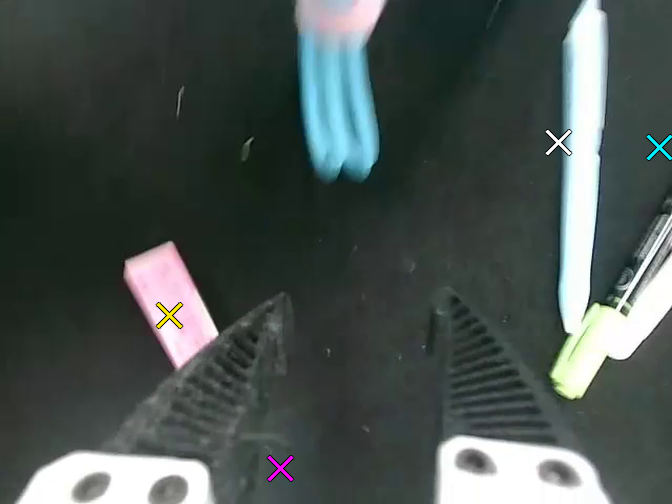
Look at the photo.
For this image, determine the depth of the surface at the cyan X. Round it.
Close to 22 cm.

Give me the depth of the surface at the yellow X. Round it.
About 16 cm.

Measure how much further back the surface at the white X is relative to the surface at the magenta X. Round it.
Looks like 4 cm.

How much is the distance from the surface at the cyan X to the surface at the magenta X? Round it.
That's roughly 22 cm.

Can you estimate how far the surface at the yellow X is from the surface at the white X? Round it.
Close to 18 cm.

